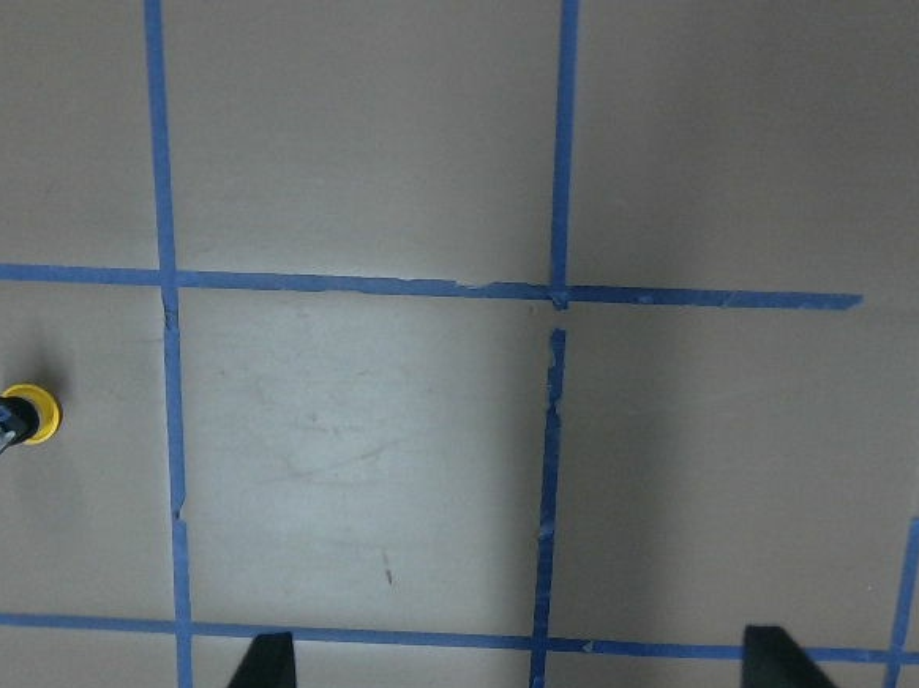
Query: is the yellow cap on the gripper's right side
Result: no
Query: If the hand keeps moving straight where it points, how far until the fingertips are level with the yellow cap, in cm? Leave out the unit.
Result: 30.0
